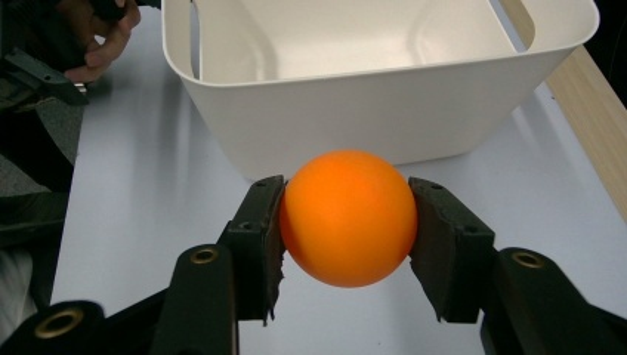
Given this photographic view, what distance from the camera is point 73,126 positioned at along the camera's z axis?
1.07 metres

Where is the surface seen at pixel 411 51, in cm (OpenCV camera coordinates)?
(11.4, -14.6, 36.7)

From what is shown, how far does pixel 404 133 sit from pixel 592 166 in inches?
8.54

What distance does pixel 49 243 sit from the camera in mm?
406

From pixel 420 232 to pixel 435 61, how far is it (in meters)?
0.33

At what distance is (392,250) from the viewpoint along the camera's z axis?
3.12 inches

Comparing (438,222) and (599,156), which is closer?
(438,222)

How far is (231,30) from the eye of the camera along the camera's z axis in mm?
317

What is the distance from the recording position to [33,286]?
381 millimetres

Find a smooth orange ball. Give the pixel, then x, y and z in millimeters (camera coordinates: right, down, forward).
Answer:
[348,218], at (9, 9, 76)

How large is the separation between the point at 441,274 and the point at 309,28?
0.33 meters

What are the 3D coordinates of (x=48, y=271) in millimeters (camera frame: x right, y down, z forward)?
(-324, 114, 390)

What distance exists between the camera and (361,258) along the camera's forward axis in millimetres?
77

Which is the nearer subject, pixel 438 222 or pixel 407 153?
pixel 438 222

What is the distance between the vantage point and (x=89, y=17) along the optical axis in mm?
272

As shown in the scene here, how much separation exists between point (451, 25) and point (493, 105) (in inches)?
5.81

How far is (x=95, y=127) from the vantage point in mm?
327

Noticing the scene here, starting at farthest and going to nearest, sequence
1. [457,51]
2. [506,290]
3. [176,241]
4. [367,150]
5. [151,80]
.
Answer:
1. [151,80]
2. [457,51]
3. [176,241]
4. [367,150]
5. [506,290]
